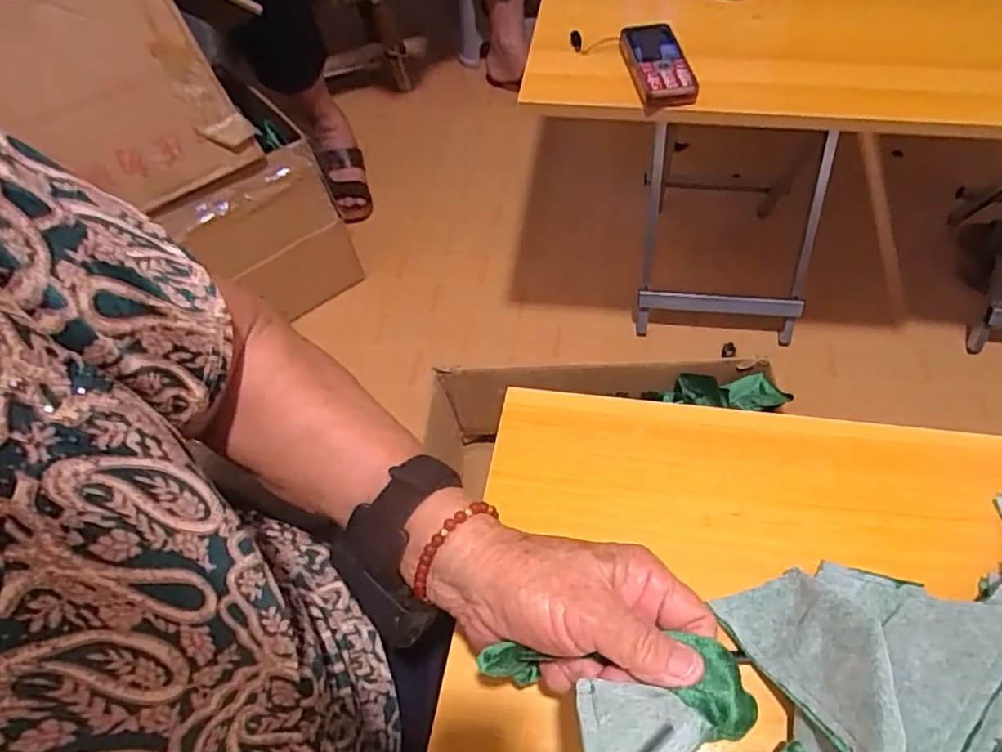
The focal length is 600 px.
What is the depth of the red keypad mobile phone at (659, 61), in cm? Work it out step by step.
Edge pixels: (641, 25), (675, 106)
Real span parallel to the image plane: about 9.2 cm
Apparent span = sqrt((675 - 641)^2 + (106 - 25)^2) = 88 px
Distance from the camera = focal length * real span / apparent span = 600 * 9.2 / 88 = 62.7 cm
